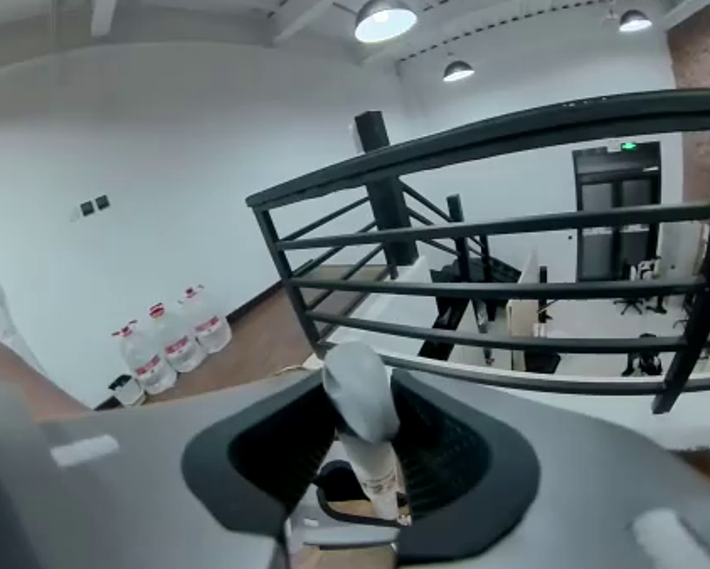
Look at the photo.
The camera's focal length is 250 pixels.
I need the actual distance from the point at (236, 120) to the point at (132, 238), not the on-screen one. 5 ft.
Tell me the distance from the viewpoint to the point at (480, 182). 15 ft.
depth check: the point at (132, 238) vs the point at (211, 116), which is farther The point at (211, 116).
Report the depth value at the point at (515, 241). 16 ft.
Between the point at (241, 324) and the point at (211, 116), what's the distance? 6 ft.
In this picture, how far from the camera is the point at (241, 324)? 7 ft.
